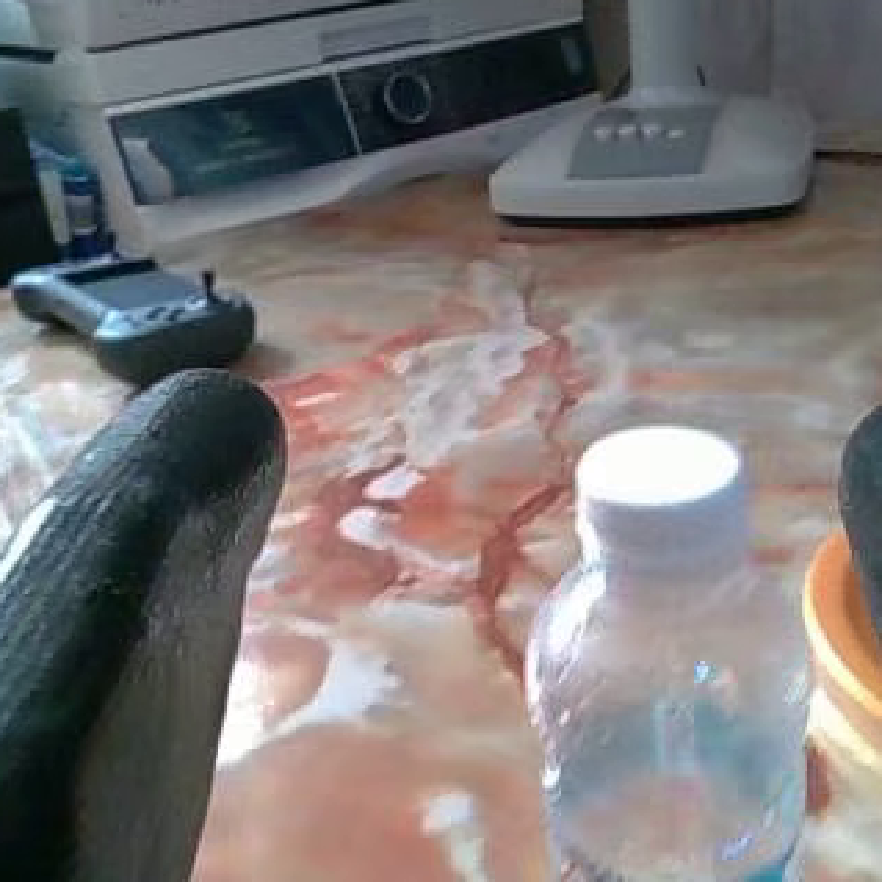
the white cap @ (659, 490) z distance from camera (metres) ... 0.187
the white cap @ (659, 490) width (metres) ... 0.028
measured depth of the bottle @ (667, 656) (metres) ... 0.191
